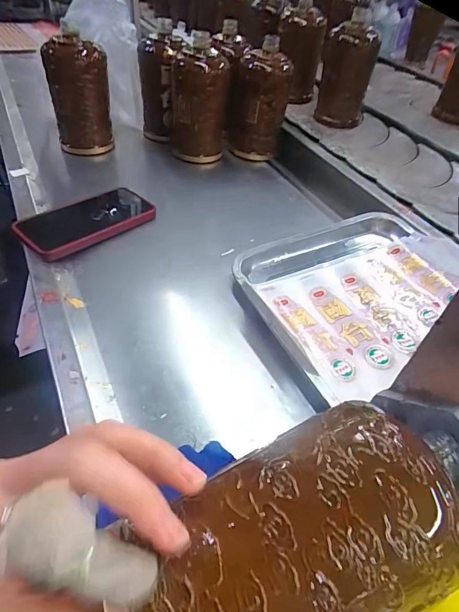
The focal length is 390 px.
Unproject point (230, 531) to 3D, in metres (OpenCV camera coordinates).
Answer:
(0.000, 0.093, 0.158)

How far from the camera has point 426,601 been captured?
0.159 metres

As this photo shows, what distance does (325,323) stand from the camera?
42.0 centimetres

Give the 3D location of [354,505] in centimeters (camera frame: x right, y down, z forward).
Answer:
(5.1, 8.1, 15.7)

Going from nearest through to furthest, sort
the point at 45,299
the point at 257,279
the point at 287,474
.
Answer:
the point at 287,474, the point at 45,299, the point at 257,279

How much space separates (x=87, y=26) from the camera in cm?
66.0

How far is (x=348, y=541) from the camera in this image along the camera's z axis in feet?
0.496

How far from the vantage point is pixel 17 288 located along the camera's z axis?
100.2 centimetres

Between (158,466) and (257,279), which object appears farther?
(257,279)

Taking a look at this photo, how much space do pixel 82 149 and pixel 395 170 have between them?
0.532 metres

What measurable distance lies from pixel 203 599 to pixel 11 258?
1047 millimetres

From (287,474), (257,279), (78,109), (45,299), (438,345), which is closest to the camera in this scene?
(287,474)

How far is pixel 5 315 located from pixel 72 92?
2.245ft

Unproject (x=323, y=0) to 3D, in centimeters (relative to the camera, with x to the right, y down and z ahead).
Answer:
(26.9, -87.3, 109.9)

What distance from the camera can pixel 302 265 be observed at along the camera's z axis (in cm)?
48.3

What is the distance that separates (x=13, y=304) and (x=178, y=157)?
2.165ft

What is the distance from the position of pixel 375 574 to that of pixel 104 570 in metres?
0.103

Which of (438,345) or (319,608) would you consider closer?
(319,608)

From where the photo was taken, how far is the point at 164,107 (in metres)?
0.692

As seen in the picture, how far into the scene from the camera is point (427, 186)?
622mm

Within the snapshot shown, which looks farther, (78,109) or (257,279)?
(78,109)

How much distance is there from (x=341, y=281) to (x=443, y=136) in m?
0.548

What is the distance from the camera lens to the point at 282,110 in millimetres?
674
